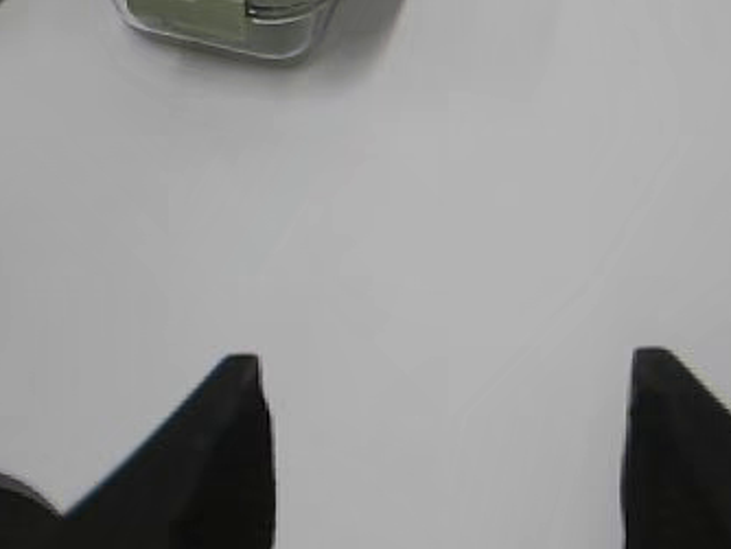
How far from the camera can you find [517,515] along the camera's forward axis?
1.126 ft

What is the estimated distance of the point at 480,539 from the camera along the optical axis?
0.340 m

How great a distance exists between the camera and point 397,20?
450mm

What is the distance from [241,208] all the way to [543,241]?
0.112 metres

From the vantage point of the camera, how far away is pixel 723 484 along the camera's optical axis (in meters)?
0.088

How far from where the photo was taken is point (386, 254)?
39.1cm

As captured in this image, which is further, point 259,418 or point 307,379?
point 307,379

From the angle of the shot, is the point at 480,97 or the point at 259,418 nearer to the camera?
the point at 259,418

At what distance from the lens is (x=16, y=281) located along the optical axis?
15.18 inches

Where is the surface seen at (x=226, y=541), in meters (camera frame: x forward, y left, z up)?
(0.099, 0.012, -0.024)

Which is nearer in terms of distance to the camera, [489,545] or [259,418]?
[259,418]

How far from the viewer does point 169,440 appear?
0.098 meters

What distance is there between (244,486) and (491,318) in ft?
0.919

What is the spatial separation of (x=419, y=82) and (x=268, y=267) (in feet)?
0.342

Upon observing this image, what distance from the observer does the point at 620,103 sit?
42.7 cm

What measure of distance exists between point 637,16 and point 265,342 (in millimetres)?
217

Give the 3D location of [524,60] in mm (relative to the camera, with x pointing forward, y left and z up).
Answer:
(438, -66, 89)

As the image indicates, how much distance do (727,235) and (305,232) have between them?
0.158 metres

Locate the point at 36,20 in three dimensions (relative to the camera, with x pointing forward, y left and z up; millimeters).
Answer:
(447, 134, 104)

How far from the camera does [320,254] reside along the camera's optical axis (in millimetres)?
391

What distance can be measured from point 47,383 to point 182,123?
11.4 cm
